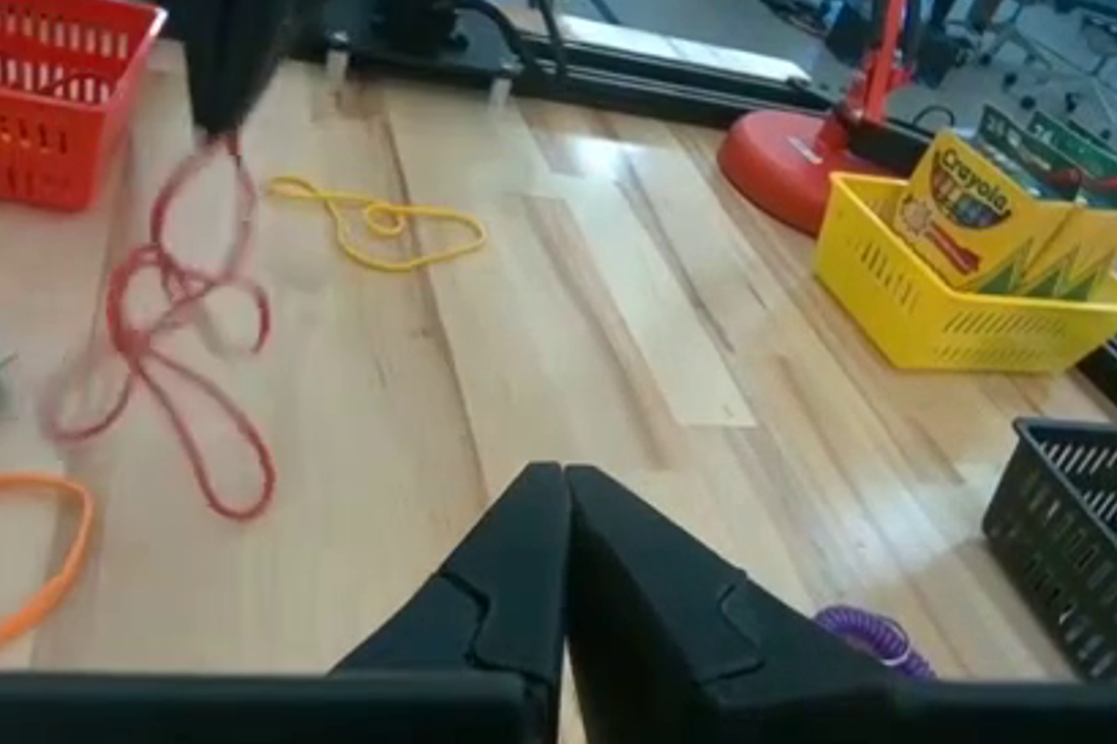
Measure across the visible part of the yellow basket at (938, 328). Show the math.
Actual span ~ 15.1 cm
Edges: (821, 240), (1084, 354)
Span in the image = sqrt((1084 - 821)**2 + (354 - 240)**2) = 287 px
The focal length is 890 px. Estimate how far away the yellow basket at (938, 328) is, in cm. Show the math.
Distance from the camera = focal length * actual span / span in the image = 890 * 15.1 / 287 = 46.8 cm
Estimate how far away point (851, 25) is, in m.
3.649
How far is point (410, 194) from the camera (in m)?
0.460
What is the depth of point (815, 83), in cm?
73.1
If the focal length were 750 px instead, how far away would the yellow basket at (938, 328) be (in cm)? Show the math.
Distance from the camera = focal length * actual span / span in the image = 750 * 15.1 / 287 = 39.5 cm
